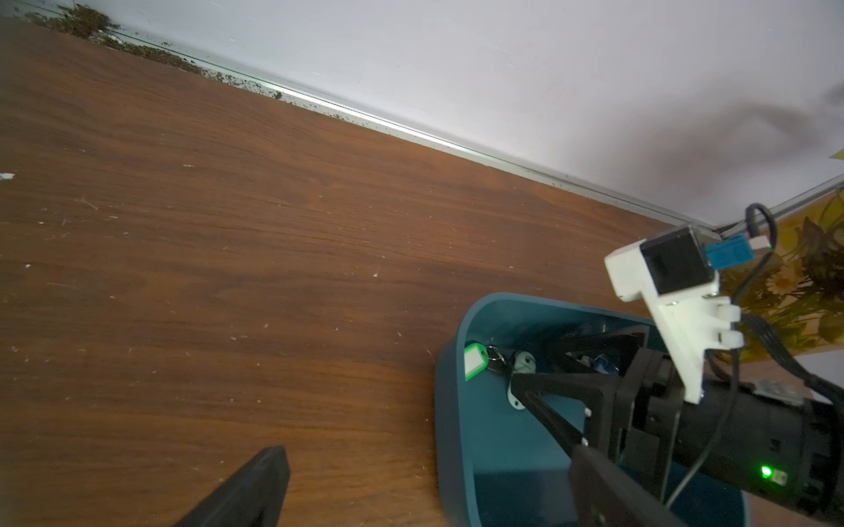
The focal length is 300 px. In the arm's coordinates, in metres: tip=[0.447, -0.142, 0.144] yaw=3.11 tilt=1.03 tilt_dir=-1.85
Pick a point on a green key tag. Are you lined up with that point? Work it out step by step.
Green key tag: at (476, 359)
Going straight down, the gripper lands at: (348, 458)
Error right in the picture ≈ 0.092 m
Error up in the picture ≈ 0.067 m
Picture right, in the arm's axes = (cos(yaw), sin(yaw)) = (cos(3.11), sin(3.11)) = (-1.000, 0.032)
Picture up, in the arm's axes = (-sin(yaw), cos(yaw)) = (-0.032, -1.000)
Move = error right * picture right + error up * picture up = 0.092 * (-1.000, 0.032) + 0.067 * (-0.032, -1.000) = (-0.094, -0.064) m
Goal = tip + move = (0.447, -0.142) + (-0.094, -0.064) = (0.353, -0.206) m
Distance to move = sqrt((-0.094)^2 + (-0.064)^2) = 0.114 m
Lined up (within 0.02 m)? 0.114 >= 0.02, so no
